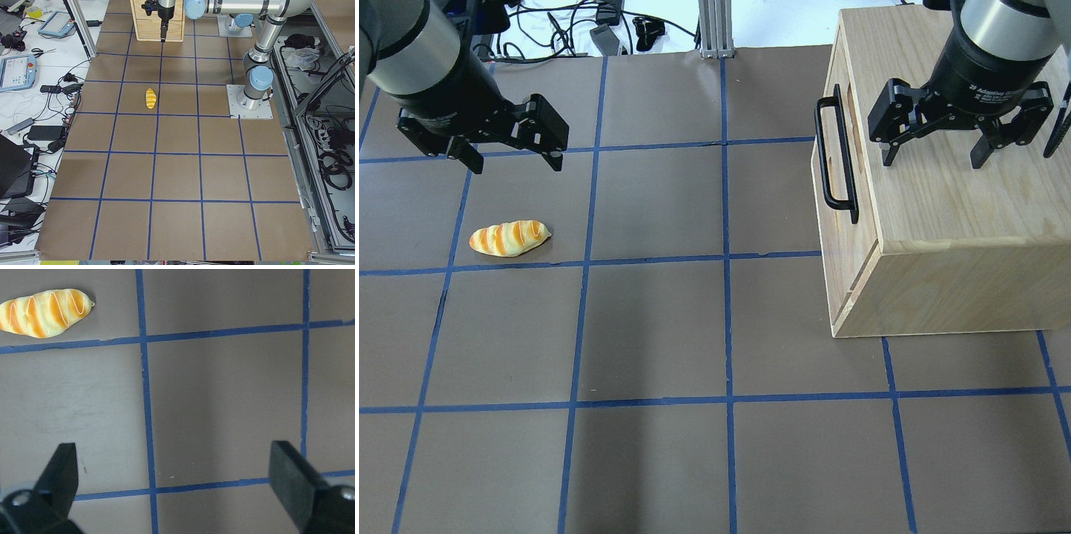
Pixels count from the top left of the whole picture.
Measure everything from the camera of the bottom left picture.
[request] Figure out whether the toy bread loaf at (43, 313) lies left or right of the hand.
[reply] I'm going with left.
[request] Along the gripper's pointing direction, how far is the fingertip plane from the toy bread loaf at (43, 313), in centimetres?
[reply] I'd say 28 centimetres.
